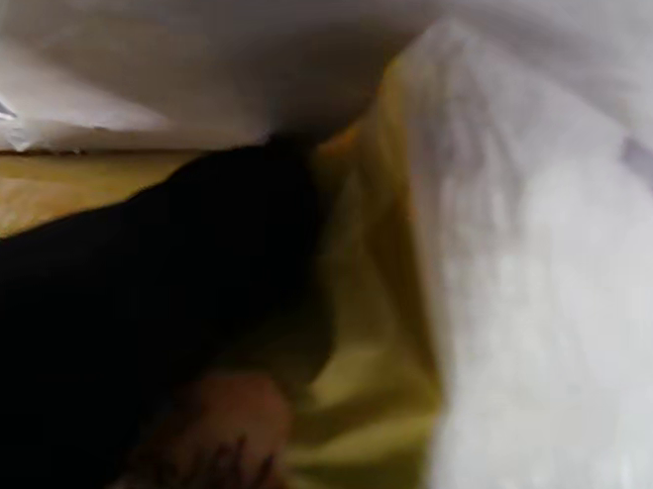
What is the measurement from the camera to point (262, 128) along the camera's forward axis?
0.09m

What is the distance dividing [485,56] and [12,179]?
0.11 m

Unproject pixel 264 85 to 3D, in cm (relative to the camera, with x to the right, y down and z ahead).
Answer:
(-0.8, -2.1, 7.2)

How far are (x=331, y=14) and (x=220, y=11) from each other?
11 mm

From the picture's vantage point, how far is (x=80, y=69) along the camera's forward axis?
0.07 meters

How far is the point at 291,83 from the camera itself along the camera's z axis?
7.0 centimetres

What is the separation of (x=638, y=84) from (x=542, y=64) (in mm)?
11

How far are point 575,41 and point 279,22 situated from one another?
0.098 feet

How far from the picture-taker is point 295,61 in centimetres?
6.4

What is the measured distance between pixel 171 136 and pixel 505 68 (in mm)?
62

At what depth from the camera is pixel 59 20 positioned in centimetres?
6.2

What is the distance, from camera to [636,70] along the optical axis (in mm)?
58

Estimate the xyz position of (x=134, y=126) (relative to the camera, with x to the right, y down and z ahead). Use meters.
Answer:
(-0.033, -0.020, 0.094)

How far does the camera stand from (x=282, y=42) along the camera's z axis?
6.0cm

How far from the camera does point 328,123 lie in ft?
0.26

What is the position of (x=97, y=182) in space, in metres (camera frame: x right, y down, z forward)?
(-0.046, -0.012, 0.109)

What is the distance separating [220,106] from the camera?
0.08 m
